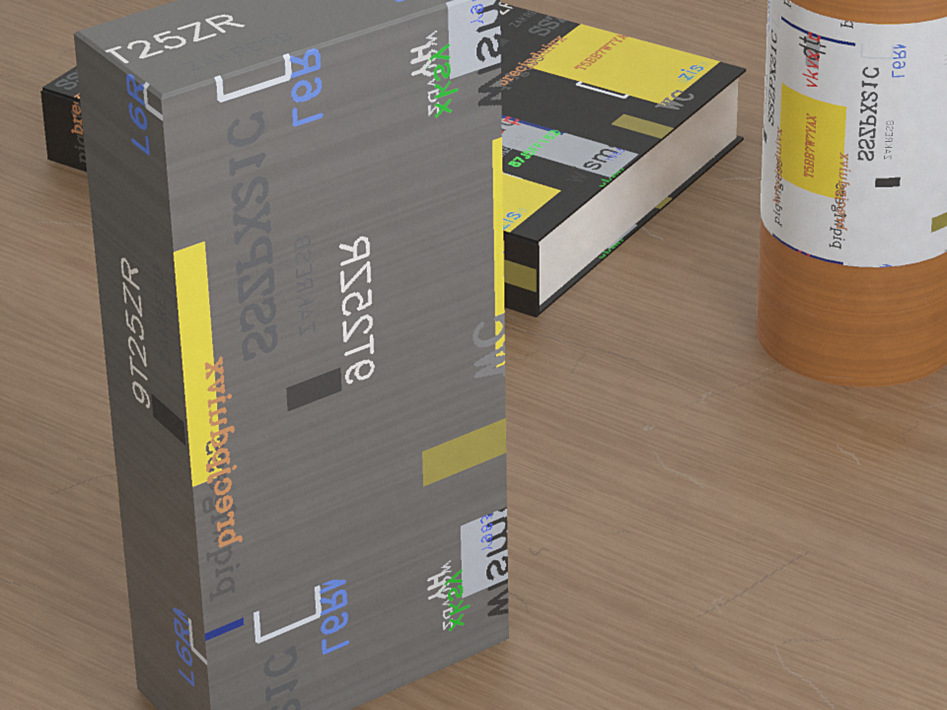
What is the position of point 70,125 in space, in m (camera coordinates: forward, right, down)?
(0.988, -0.129, -0.073)

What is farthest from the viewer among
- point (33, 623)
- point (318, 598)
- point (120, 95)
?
point (33, 623)

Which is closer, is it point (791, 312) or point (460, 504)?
point (460, 504)

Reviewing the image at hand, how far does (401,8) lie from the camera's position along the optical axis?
2.222ft

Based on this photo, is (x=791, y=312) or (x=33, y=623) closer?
(x=33, y=623)

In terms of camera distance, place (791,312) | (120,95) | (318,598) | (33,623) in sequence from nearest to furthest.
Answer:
(120,95), (318,598), (33,623), (791,312)

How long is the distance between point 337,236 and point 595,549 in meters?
0.161

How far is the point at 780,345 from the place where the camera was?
0.888 metres

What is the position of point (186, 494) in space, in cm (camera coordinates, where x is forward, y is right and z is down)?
(70.2, -6.5, 3.2)

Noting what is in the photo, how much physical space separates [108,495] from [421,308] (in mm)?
162

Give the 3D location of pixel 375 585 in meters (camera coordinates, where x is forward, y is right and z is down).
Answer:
(0.747, -0.024, 0.056)

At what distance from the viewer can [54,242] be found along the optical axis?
95.7cm

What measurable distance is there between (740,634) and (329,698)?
0.108 m

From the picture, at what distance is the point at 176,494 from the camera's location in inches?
27.86

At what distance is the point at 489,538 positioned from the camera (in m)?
0.763

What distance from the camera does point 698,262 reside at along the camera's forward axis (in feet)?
3.083

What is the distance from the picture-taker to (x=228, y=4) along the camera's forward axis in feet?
2.232

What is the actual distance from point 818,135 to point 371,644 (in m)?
0.197

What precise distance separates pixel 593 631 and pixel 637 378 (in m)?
0.119

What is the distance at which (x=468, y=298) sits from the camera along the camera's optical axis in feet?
2.369

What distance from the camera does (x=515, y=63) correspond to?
99.6cm

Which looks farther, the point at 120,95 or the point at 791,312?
the point at 791,312

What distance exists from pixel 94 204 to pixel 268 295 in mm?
45
